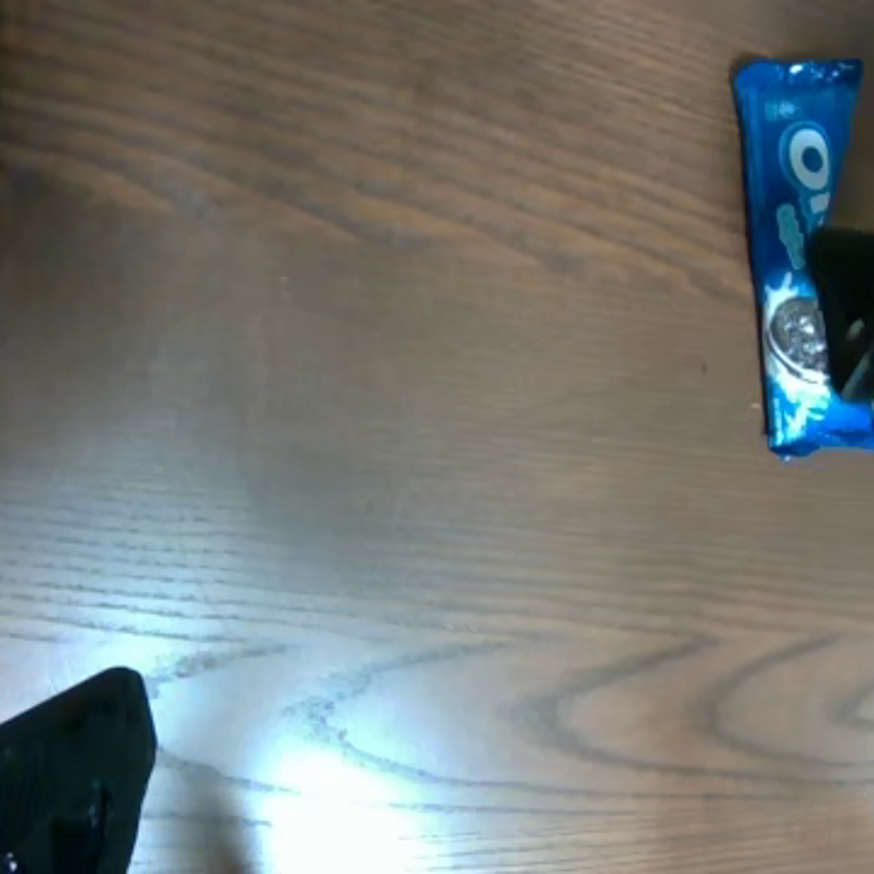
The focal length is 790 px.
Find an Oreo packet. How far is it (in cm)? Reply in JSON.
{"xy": [792, 95], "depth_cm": 39.3}
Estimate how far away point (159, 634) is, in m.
0.335
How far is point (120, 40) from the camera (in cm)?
30.8
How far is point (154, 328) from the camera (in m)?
0.323
